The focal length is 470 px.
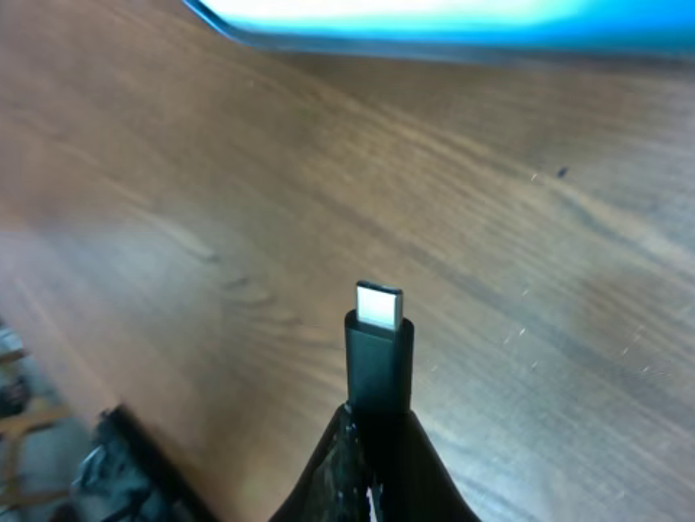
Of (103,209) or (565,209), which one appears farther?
(103,209)

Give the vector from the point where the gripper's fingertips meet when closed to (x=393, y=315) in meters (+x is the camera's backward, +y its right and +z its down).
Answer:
(0.014, 0.000, -0.025)

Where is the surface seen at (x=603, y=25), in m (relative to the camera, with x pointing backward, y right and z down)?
(-0.232, 0.133, -0.123)

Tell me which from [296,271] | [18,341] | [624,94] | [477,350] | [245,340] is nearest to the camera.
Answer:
[624,94]

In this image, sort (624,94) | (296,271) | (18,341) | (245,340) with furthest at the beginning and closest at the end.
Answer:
1. (18,341)
2. (245,340)
3. (296,271)
4. (624,94)

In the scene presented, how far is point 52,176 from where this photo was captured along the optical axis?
0.547 metres

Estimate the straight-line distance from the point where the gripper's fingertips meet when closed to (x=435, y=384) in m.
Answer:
0.211

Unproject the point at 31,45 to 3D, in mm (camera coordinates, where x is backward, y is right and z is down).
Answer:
(-562, -358, -245)

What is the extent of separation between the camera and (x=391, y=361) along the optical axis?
0.268 ft

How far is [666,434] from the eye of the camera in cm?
22.3

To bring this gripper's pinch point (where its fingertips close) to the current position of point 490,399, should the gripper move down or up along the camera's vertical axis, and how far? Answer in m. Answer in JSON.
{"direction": "down", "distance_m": 0.048}

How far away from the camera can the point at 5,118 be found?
23.81 inches

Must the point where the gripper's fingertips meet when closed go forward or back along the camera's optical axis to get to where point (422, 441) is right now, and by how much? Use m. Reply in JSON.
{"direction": "back", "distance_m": 0.019}

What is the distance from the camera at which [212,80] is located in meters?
0.398

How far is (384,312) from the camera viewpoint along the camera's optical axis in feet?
0.266

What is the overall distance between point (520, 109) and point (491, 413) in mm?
179

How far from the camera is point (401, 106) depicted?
30.0 centimetres

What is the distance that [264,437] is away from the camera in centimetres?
38.0

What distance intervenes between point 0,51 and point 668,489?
786mm

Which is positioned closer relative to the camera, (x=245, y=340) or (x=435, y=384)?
(x=435, y=384)

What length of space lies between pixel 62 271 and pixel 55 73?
216mm

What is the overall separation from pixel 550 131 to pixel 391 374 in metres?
0.217

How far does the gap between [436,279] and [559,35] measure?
6.05 inches

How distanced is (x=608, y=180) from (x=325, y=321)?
205mm

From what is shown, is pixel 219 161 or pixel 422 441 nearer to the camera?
pixel 422 441

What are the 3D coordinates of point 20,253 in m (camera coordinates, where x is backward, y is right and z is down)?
(-0.596, -0.390, -0.010)

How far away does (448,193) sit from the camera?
0.285 meters
